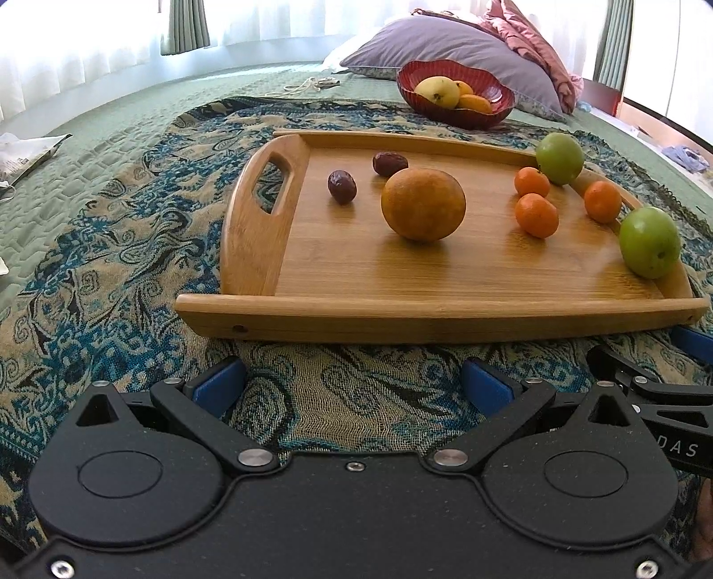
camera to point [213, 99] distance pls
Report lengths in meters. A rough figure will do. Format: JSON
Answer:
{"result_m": 0.67}
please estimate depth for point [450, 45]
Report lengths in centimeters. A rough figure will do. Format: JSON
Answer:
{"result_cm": 76}
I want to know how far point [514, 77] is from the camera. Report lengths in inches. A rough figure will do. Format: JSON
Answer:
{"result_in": 28}
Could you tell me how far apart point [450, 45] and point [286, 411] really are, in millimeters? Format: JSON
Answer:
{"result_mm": 1019}
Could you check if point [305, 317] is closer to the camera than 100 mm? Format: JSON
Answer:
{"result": false}
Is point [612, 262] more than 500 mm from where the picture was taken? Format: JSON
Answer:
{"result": false}
